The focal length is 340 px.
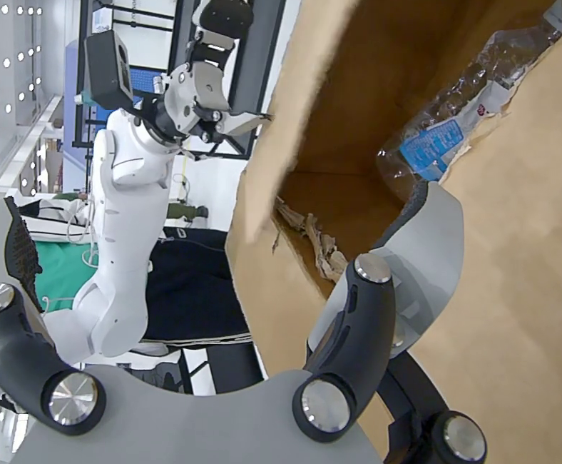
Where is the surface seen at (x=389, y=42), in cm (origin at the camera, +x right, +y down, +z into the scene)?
(10.3, -17.6, 31.6)

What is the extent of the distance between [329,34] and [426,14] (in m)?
0.14

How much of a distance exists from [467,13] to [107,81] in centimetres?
33.4

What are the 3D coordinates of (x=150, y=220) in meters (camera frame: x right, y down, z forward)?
(-0.200, -0.014, 0.498)

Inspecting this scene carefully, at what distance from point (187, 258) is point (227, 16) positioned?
2.458 feet

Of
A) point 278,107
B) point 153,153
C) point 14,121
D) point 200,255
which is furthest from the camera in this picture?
point 14,121

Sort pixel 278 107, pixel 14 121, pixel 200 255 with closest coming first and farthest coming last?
1. pixel 278 107
2. pixel 200 255
3. pixel 14 121

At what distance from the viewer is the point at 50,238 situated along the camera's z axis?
2.297ft

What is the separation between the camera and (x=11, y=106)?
483.2 centimetres

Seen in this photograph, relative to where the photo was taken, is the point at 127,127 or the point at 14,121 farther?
the point at 14,121

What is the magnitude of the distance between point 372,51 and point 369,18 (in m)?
0.03

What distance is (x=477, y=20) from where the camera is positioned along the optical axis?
0.30 meters

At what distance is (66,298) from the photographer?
2.228 feet

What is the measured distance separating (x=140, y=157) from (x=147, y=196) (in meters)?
0.09

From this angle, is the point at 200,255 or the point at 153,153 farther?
the point at 200,255

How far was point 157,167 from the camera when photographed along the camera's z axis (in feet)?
1.38

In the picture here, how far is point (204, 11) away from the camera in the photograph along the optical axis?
280 millimetres

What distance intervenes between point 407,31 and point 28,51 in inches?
260.34

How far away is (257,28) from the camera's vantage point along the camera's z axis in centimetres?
134.0

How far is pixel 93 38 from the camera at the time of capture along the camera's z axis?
260 millimetres

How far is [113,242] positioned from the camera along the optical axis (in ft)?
1.60

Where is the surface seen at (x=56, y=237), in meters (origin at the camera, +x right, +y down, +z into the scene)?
(-0.503, 0.022, 0.704)

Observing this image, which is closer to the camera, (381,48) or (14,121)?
(381,48)
